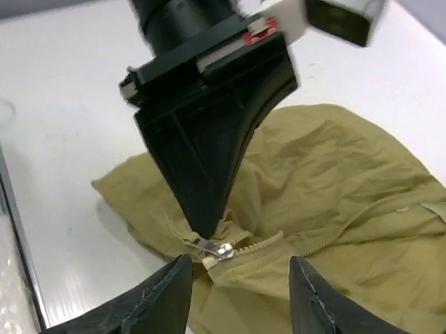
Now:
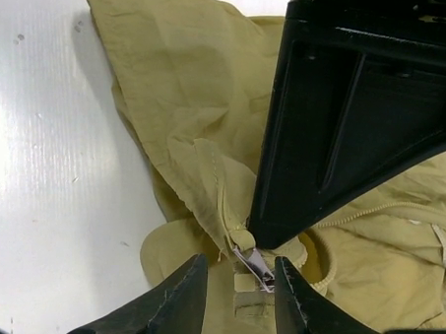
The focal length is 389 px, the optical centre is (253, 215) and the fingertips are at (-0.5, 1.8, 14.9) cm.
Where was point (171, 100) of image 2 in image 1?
[160, 211]
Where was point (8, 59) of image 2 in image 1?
[66, 245]
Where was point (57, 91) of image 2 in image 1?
[98, 250]
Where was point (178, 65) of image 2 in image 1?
[158, 192]
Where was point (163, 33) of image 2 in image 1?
[142, 180]
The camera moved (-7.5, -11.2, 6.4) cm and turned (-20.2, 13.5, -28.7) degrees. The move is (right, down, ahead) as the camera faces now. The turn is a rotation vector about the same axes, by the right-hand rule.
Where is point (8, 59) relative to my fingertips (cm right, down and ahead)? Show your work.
Same point in image 1: (66, 245)
Lens distortion: small
With the camera's turn undone = (66, 245) rotated by (20.2, -13.5, 28.7) degrees = (-35, -45)
Parallax in y = -45 - 59 = -104 px
Pixels from centre = -45 - 215 = -260 px
Depth = (focal length * move down - pixels from centre * move ahead) / parallax = (389 * (-11.2) - (-260) * 6.4) / (-104) = (-4356.8 - (-1664)) / (-104) = -2692.8 / (-104) = 25.9 cm
Right of the camera: about -16.5 cm
Down from the camera: about -10.6 cm
Offset = (right, down, depth) - fingertips = (-16.5, -10.6, 25.9) - (-0.5, 1.8, 14.9) = (-16.0, -12.4, 11.0) cm
Would the fingertips close on that exact spot? no
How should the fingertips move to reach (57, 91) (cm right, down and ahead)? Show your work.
Same point in image 1: (98, 250)
Lens distortion: small
With the camera's turn undone = (98, 250) rotated by (20.2, -13.5, 28.7) degrees = (6, -14)
Parallax in y = -14 - 91 = -105 px
Pixels from centre = -14 - 215 = -229 px
Depth = (focal length * move down - pixels from centre * move ahead) / parallax = (389 * (-11.2) - (-229) * 6.4) / (-105) = (-4356.8 - (-1465.6)) / (-105) = -2891.2 / (-105) = 27.5 cm
Right of the camera: about -14.0 cm
Down from the camera: about -8.9 cm
Offset = (right, down, depth) - fingertips = (-14.0, -8.9, 27.5) - (-0.5, 1.8, 14.9) = (-13.5, -10.7, 12.6) cm
Would the fingertips close on that exact spot? no
